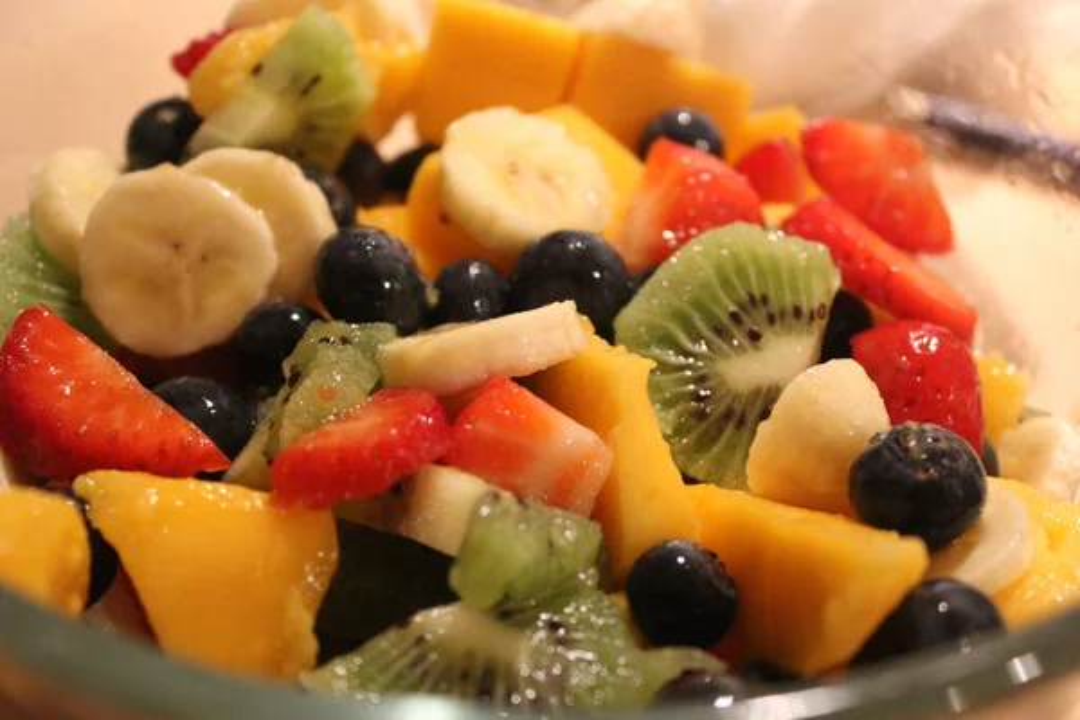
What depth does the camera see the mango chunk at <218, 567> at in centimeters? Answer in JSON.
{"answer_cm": 20.9}

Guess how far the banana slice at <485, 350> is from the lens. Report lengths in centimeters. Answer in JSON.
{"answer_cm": 23.1}

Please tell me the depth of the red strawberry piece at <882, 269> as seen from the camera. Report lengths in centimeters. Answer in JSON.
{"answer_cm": 28.4}

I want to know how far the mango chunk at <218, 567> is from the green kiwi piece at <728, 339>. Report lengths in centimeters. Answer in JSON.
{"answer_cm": 9.3}

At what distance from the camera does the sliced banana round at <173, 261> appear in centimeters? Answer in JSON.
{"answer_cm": 26.8}

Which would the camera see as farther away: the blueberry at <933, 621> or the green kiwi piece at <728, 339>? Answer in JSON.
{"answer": "green kiwi piece"}

